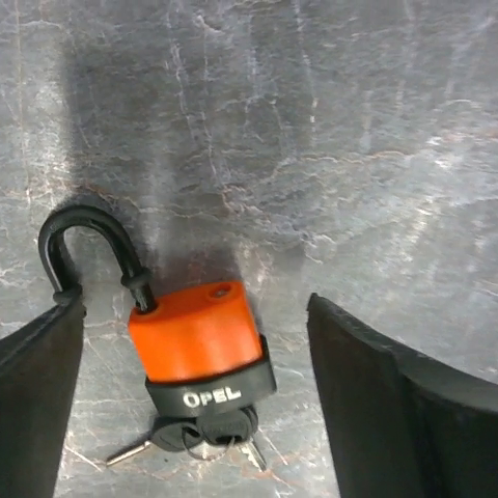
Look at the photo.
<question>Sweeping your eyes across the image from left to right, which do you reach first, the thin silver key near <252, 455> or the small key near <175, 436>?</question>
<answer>The small key</answer>
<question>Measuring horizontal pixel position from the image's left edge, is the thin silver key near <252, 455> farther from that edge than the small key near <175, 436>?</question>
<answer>Yes</answer>
